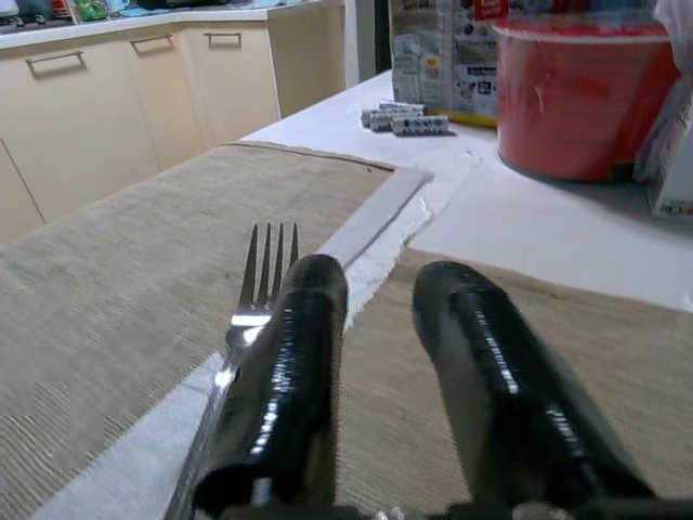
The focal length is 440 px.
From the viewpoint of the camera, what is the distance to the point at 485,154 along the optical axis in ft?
1.028

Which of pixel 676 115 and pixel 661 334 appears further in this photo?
pixel 676 115

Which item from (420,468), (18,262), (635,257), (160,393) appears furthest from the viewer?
(18,262)

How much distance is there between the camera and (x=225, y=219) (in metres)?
0.252

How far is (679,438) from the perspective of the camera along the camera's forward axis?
0.405 ft

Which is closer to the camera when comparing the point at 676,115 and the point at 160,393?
the point at 160,393

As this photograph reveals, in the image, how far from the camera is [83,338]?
0.174 m

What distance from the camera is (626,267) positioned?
19.2 cm

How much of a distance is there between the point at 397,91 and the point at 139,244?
278 millimetres

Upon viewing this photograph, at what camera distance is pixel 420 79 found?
14.97 inches

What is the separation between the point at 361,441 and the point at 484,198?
17.3 centimetres

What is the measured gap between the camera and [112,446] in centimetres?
13.2

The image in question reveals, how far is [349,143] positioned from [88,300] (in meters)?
0.222

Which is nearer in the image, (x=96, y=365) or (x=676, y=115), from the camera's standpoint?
(x=96, y=365)

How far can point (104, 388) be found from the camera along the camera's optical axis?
15.2 cm

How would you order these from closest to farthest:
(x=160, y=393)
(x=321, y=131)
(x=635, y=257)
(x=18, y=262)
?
1. (x=160, y=393)
2. (x=635, y=257)
3. (x=18, y=262)
4. (x=321, y=131)

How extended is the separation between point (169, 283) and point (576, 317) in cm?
17.5

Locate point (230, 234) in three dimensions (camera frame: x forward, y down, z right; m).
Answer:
(0.236, -0.011, -0.063)

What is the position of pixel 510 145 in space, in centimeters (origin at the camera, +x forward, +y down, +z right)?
(28.4, -7.1, 10.7)

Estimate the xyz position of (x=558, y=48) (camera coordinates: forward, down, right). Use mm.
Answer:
(229, -109, 112)

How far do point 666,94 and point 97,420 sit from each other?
0.946 ft

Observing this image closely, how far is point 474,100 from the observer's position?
352 mm

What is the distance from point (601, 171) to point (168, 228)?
25.3cm
